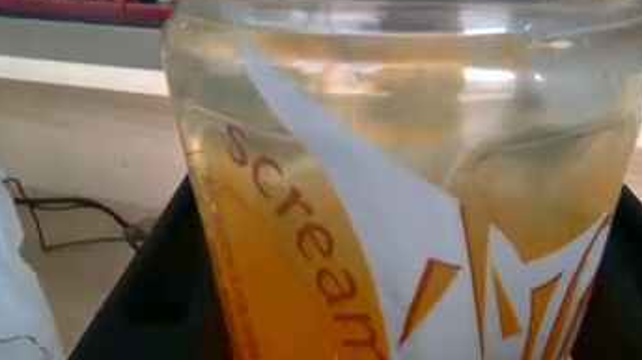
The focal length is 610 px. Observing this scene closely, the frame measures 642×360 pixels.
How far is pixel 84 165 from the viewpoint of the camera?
555 mm

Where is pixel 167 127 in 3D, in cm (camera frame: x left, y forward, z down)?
(12.5, 51.0, -4.3)

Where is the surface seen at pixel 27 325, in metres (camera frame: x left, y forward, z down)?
(0.170, 0.367, 0.085)

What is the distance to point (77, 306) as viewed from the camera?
44.0 cm

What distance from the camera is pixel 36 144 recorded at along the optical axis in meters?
0.565

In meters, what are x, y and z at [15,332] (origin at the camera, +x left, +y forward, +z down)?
(0.173, 0.359, 0.087)

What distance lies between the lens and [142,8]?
190.1 cm

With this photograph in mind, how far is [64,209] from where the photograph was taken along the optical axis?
56.0 cm

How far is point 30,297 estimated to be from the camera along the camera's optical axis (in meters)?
0.382

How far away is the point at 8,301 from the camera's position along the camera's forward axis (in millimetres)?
373

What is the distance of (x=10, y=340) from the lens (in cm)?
35.4

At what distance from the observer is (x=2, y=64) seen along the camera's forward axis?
43.0 centimetres
